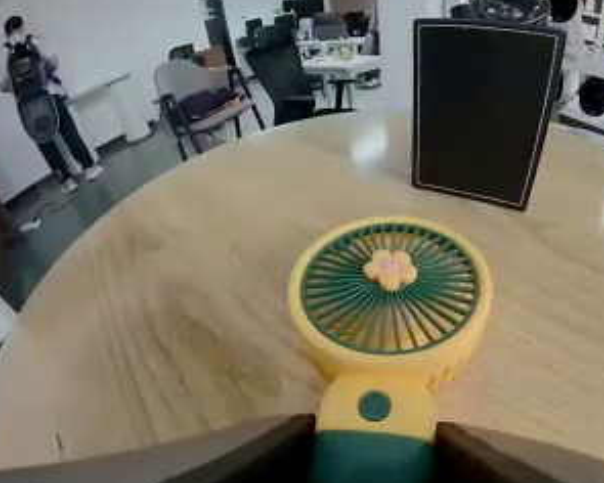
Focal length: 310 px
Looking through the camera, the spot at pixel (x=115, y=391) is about 14.2 cm away.
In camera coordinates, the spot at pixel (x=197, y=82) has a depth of 185.4 cm.
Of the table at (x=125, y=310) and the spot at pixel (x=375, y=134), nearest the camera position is the table at (x=125, y=310).
